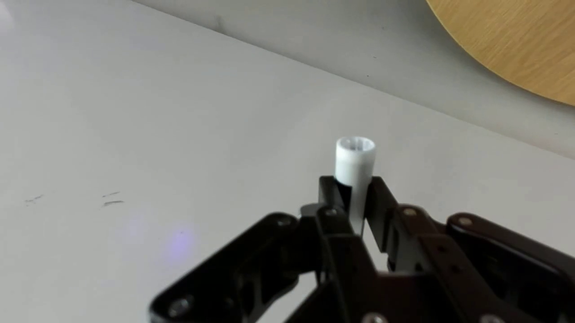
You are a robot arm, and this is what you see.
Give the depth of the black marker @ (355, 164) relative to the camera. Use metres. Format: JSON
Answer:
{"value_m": 0.157}
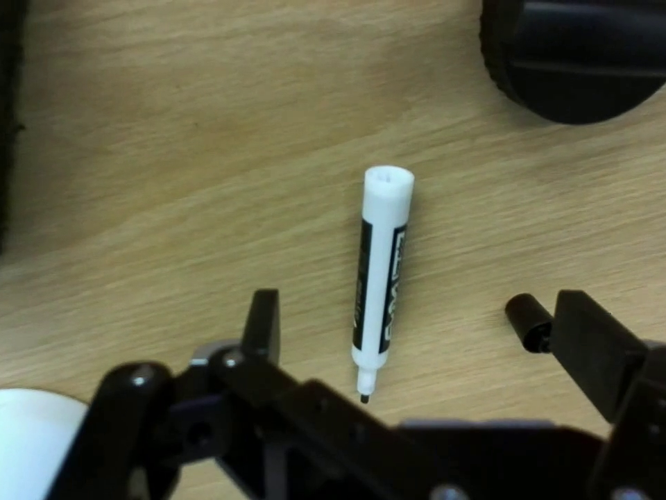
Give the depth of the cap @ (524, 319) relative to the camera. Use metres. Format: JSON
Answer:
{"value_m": 0.229}
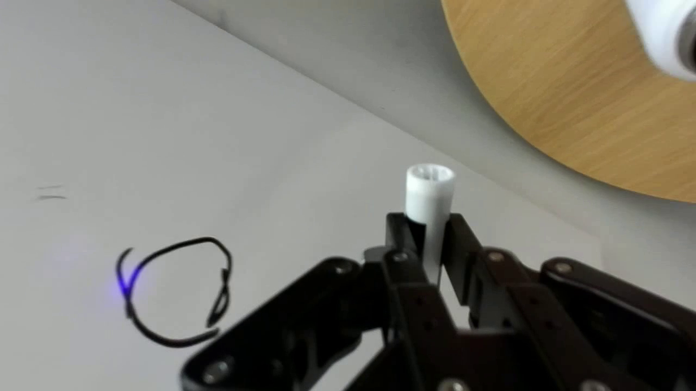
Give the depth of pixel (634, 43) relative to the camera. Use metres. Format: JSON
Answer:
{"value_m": 0.460}
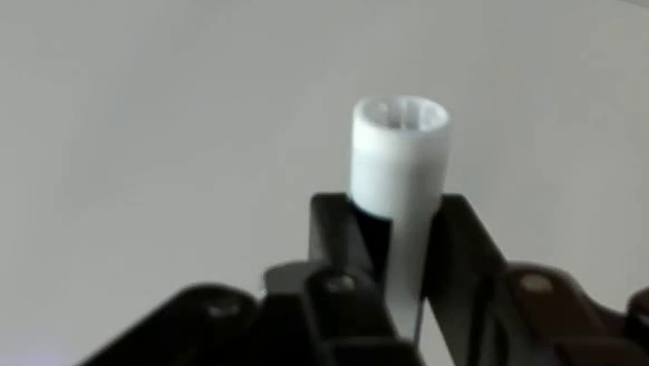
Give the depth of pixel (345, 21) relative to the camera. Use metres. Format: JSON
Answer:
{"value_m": 0.392}
